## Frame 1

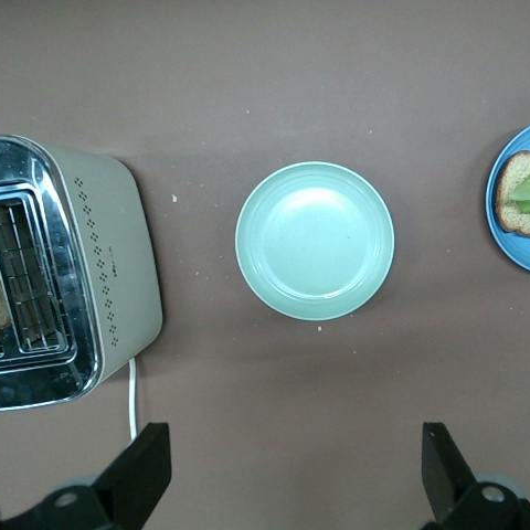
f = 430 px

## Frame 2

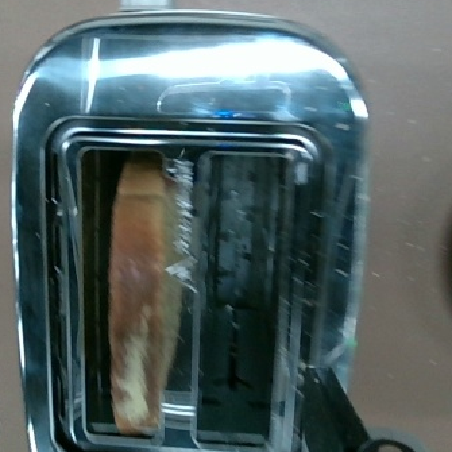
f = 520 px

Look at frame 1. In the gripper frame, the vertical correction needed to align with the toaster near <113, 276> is 3.1 centimeters up.
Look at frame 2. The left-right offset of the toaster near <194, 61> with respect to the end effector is 1.4 centimeters to the right.
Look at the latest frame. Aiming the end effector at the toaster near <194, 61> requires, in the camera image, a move up.
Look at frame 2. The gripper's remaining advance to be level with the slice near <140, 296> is 1.8 centimeters.
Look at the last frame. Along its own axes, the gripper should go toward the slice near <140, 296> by 0.5 centimeters to the left and 2.1 centimeters up.
